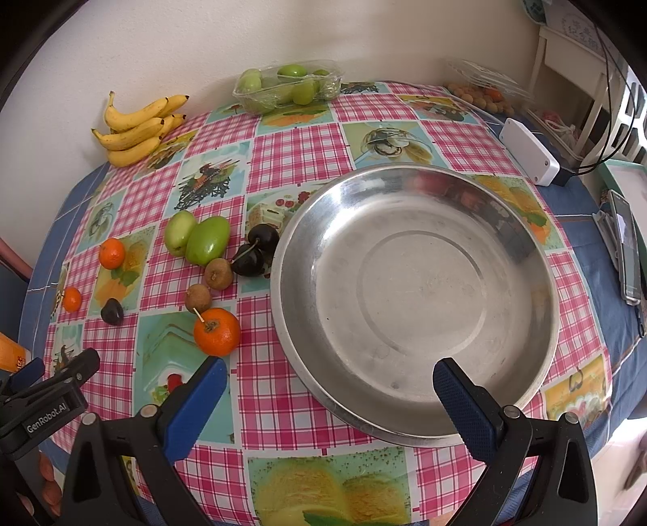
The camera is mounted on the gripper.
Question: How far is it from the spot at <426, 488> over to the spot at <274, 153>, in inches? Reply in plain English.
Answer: Going straight from the spot at <426, 488> to the spot at <274, 153> covers 15.0 inches.

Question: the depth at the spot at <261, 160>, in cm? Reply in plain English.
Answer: The range from the camera to the spot at <261, 160> is 28.2 centimetres.

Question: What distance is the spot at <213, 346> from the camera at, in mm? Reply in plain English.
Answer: The spot at <213, 346> lies at roughly 161 millimetres from the camera.

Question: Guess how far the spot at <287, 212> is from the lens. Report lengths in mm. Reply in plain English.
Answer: Along the camera's viewing axis, the spot at <287, 212> is 239 millimetres out.

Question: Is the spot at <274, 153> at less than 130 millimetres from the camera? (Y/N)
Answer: N

